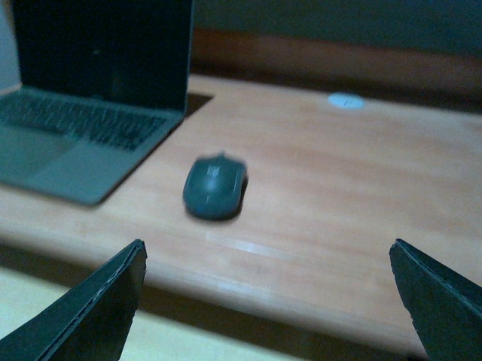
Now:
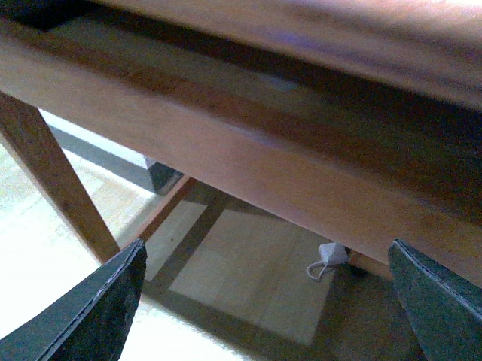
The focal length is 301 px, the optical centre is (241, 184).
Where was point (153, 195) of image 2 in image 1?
hidden
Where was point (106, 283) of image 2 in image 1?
on the gripper
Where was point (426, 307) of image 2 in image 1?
on the gripper
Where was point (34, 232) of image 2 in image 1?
out of view
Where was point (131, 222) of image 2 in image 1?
hidden
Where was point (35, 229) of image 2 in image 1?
out of view
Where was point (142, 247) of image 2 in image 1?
on the gripper
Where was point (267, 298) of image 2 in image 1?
out of view
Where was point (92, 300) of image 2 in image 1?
on the gripper
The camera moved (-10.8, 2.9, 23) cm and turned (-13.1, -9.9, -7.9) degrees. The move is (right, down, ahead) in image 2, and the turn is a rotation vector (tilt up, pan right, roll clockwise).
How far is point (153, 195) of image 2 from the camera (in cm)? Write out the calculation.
In image 1: hidden, so can't triangulate
Depth ≈ 89.4 cm
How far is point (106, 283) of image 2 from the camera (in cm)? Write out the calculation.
In image 1: it moves with the camera, so can't triangulate
Depth ≈ 7.6 cm
